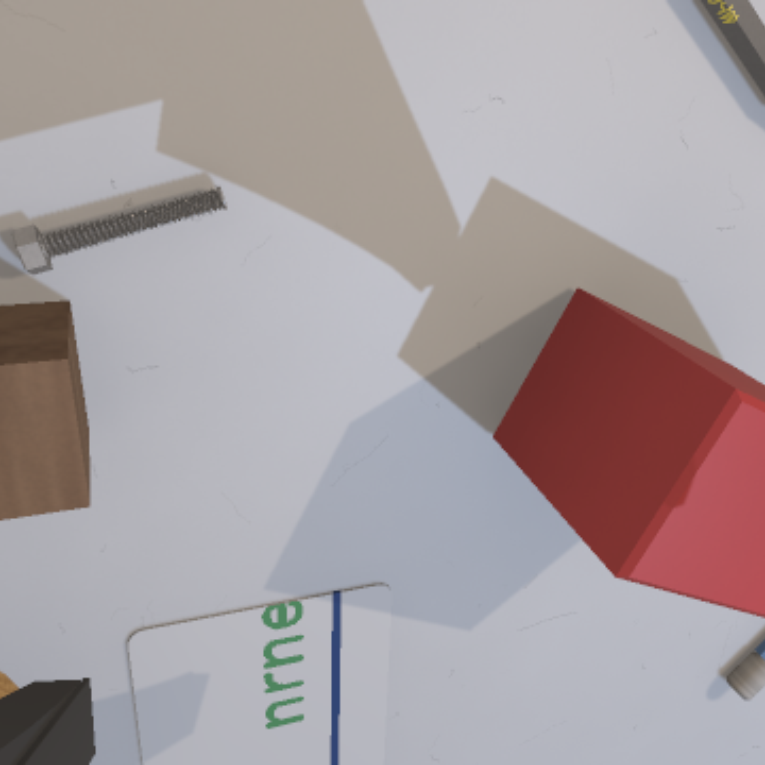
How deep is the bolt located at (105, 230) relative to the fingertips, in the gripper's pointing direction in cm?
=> 2.9
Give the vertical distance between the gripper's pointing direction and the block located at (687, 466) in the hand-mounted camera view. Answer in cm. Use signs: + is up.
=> 2.6
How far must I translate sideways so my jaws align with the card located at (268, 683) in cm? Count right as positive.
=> -4.2
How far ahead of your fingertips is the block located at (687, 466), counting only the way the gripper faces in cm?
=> 2.3
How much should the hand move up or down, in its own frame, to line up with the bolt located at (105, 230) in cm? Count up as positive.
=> 6.2
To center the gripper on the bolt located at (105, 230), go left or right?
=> left
